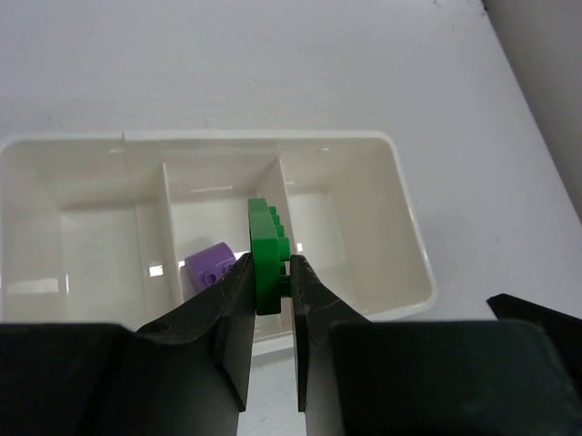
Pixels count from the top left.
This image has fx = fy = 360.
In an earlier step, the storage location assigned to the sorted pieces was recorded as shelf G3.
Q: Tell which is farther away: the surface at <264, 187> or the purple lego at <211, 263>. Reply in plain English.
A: the surface at <264, 187>
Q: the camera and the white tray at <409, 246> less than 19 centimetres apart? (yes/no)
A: No
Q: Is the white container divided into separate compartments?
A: Yes, it is.
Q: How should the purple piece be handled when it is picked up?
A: Grasp it firmly by opposite sides.
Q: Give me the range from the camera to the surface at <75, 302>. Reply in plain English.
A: The depth is 25.7 centimetres.
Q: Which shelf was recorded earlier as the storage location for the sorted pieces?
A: Shelf G3
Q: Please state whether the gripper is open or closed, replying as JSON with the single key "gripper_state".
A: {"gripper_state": "closed"}
